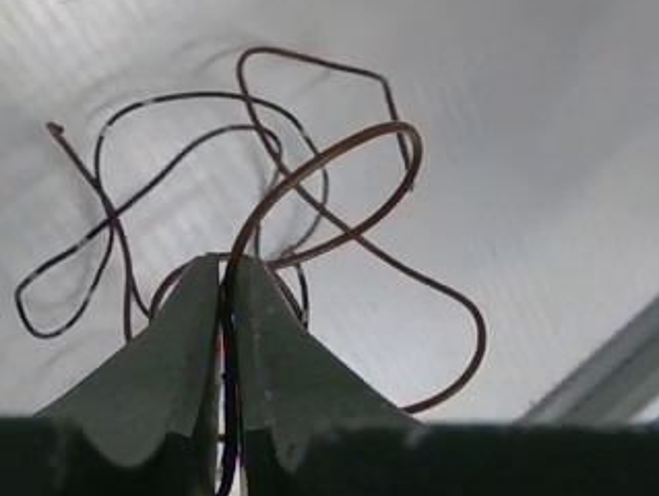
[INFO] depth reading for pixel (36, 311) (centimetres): 21
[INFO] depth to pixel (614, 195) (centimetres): 31
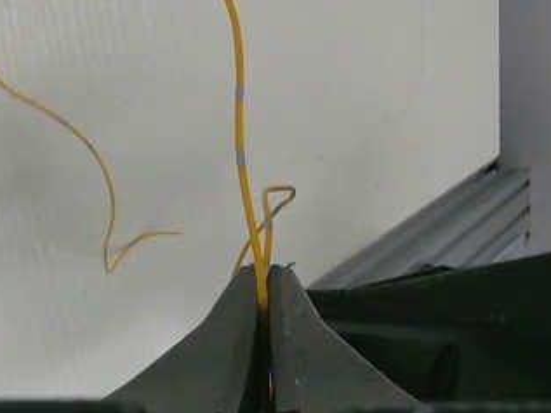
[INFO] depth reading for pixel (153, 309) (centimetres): 35
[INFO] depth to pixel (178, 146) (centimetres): 35
